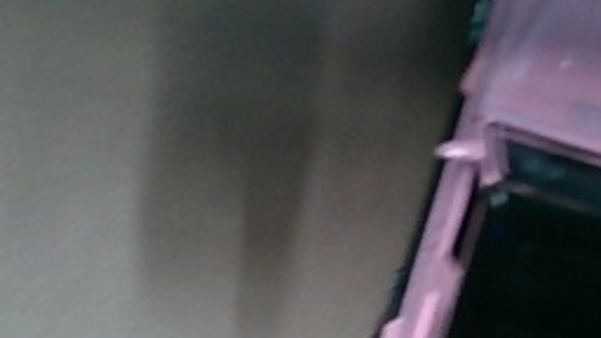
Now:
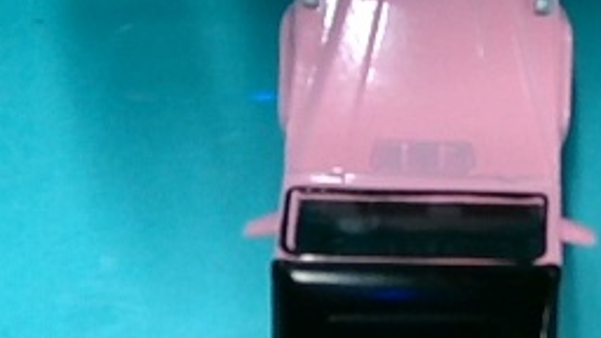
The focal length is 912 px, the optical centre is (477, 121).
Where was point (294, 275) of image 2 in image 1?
moved
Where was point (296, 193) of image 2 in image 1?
moved
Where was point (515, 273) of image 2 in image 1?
moved
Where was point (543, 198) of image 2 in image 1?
moved
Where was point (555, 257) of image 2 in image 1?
moved
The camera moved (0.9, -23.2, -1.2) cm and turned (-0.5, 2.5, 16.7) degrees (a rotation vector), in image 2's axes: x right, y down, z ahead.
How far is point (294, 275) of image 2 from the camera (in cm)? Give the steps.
In image 1: it moved, so can't triangulate
Depth by eye ~ 14.2 cm
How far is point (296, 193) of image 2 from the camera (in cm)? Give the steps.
In image 1: it moved, so can't triangulate
Depth by eye ~ 14.9 cm
